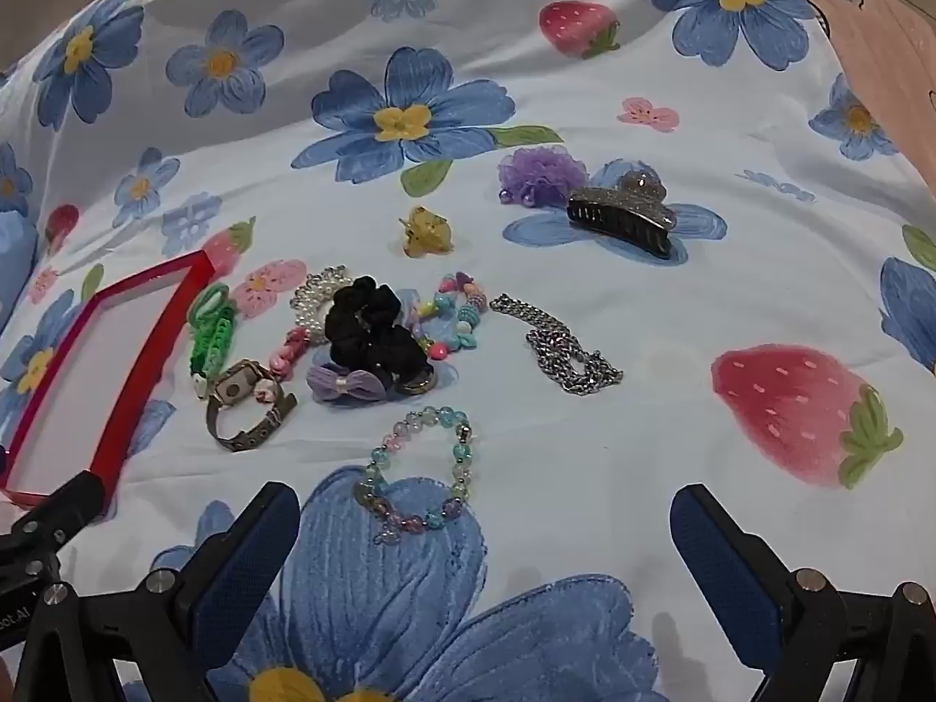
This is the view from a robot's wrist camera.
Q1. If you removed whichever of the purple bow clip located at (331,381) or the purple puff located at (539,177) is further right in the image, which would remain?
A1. the purple bow clip

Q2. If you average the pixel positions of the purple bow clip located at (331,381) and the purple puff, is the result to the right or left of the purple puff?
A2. left

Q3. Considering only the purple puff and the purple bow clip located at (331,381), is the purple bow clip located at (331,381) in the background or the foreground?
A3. the foreground

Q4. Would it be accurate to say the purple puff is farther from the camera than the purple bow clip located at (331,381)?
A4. yes

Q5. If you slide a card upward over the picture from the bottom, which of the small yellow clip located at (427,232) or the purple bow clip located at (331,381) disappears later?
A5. the small yellow clip

